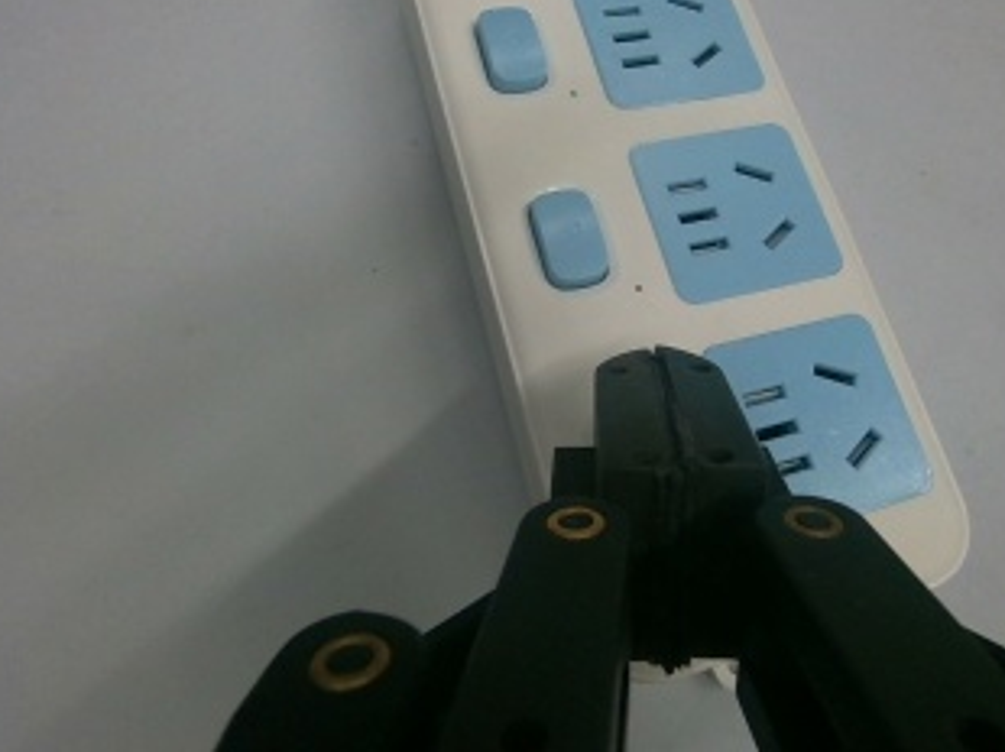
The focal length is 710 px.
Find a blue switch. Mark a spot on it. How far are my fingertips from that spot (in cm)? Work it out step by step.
Where the fingertips would meet: at (647, 410), depth ≈ 11.4 cm
Blue switch: at (568, 241), depth ≈ 12.9 cm
Ahead = object depth − fingertip depth = 12.9 − 11.4 = 1.5 cm
Right of the fingertips ≈ -1.3 cm
Down from the fingertips ≈ -3.0 cm
Distance = √(ahead² + right² + down²) = √(1.5² + (-1.3)² + (-3.0)²) = 3.6 cm
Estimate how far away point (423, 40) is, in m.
0.138
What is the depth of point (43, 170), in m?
0.147
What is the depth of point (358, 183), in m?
0.156
